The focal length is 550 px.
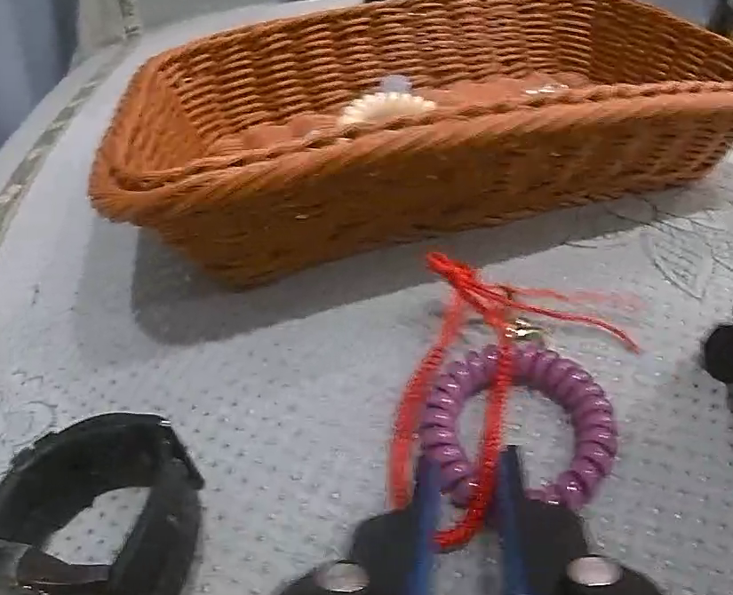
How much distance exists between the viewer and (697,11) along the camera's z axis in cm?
42.8

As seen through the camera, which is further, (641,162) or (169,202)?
(641,162)

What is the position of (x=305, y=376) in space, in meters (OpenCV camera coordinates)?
(-0.019, 0.024, 0.167)

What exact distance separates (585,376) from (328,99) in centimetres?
22.6

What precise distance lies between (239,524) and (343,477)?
3.1cm

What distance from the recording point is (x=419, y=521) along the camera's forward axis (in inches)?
3.67

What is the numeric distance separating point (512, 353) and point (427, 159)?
0.064 m

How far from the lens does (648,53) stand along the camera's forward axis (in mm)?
261

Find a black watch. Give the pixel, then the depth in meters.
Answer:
[95,511], 0.140 meters

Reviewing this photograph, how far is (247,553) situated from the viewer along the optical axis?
126mm

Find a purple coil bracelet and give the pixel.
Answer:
(585,405)

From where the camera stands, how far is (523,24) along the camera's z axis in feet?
1.004

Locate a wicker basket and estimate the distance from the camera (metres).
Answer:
(379, 164), 0.149 metres

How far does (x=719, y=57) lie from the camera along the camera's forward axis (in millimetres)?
214

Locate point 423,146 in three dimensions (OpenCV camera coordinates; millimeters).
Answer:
(15, -42, 149)

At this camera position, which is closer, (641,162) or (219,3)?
(641,162)

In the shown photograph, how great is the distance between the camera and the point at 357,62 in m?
0.299

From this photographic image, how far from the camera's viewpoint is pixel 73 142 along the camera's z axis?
40.2 centimetres

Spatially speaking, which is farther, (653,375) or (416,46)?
(416,46)

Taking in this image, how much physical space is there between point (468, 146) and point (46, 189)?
0.314 metres

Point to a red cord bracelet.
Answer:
[459, 297]
